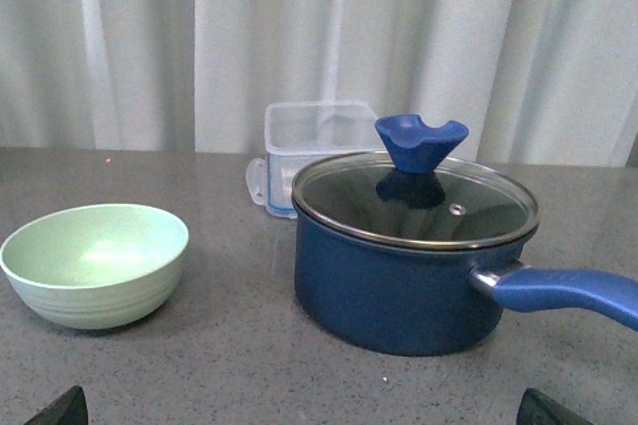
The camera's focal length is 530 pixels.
(1) From the camera's perspective, should a hand pushing the long handle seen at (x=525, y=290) sideways away from the gripper start on its right or left side?
Solution: Left.
(2) If the image were rotated by two quarter turns, would the long handle sit on the right or left?
Solution: Left.
